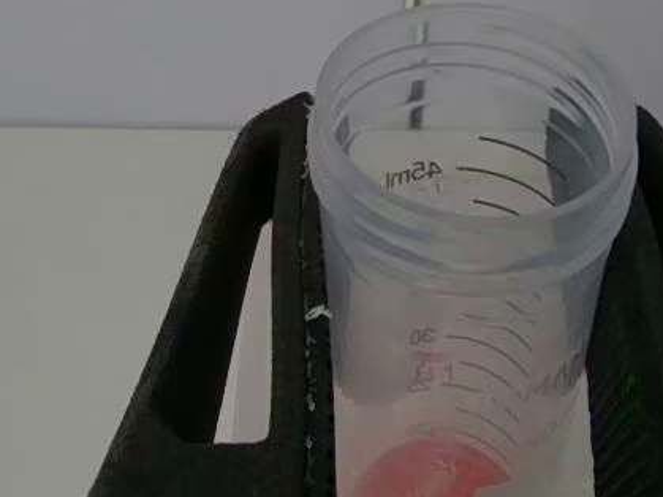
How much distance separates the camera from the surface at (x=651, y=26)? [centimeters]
26.2 centimeters or so.
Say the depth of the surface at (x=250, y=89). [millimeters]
Close to 277 millimeters.
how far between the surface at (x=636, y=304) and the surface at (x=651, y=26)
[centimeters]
~18.6 centimeters
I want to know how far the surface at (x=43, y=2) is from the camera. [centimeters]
It's 25.9 centimeters away.
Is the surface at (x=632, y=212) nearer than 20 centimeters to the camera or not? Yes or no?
Yes.
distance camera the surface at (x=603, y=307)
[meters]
0.105 meters from the camera.
